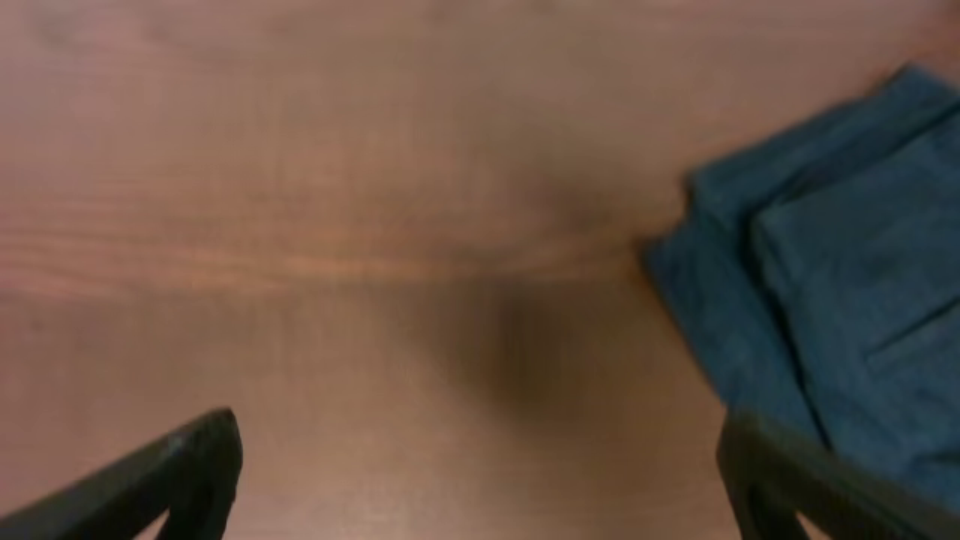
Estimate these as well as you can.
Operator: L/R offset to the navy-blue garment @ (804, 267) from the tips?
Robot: Estimate: 19.5 centimeters right.
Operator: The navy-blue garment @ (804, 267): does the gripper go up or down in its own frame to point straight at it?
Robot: It's down in the gripper's frame.
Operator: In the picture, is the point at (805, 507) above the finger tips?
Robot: No.
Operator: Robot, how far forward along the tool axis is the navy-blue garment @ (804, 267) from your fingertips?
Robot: 19.1 centimeters forward.
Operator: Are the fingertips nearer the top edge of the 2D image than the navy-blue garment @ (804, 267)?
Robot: No.
